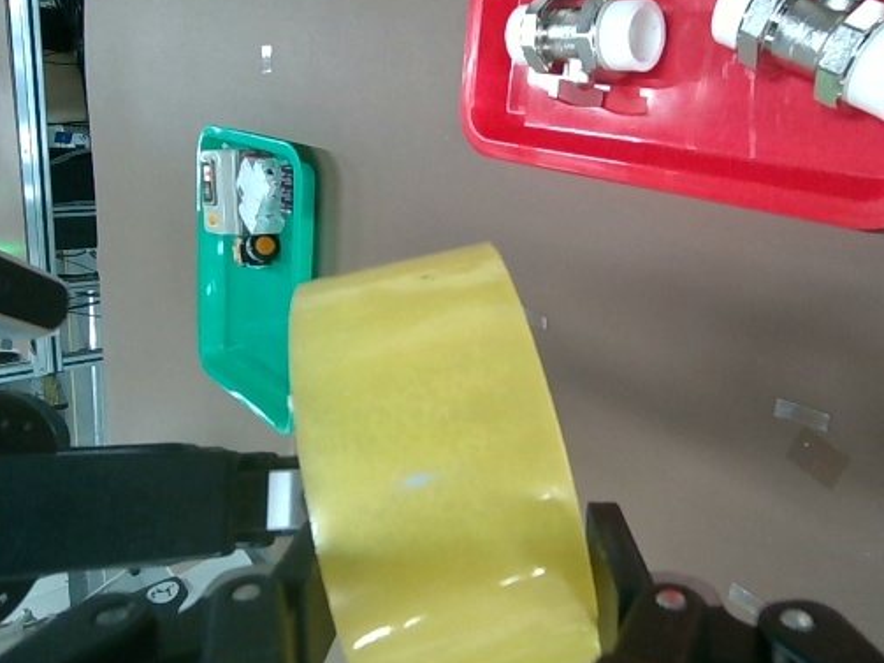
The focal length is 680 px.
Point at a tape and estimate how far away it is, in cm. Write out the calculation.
Position in the image: (438, 480)
Edge pixels: (310, 511), (564, 456)
Apparent size = √((564 - 310)² + (511 - 456)²) = 260 px
True size ≈ 4.9 cm
Depth = focal length × true size / apparent size = 680 × 4.9 / 260 = 12.8 cm
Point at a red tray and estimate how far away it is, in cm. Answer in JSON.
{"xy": [726, 134], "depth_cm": 39.4}
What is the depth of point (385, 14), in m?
0.611
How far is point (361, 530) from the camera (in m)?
0.125
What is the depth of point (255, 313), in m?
0.856
